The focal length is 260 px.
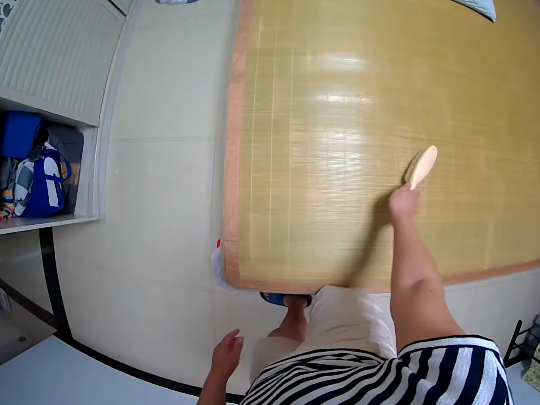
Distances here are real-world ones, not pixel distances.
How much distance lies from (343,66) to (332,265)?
0.568m

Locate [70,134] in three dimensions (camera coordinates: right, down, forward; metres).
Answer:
(-1.048, -0.337, 1.017)

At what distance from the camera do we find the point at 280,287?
0.717m

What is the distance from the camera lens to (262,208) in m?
0.697

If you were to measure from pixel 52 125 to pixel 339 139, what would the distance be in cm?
130.1

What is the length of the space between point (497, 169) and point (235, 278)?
92.0cm

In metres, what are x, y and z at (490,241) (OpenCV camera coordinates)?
(0.749, 0.145, 0.639)

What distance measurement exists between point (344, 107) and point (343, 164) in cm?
16.1

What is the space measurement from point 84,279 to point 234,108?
1511mm

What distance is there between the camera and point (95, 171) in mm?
1185

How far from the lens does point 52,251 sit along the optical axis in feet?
4.305

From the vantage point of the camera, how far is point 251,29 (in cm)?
67.1

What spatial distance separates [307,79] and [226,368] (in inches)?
30.12

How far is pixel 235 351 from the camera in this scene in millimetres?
524

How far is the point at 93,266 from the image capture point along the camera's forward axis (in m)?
1.305

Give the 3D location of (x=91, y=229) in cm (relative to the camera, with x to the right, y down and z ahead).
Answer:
(-105.6, 17.3, 126.3)

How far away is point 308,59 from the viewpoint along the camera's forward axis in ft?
2.169

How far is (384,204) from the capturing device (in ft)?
2.198
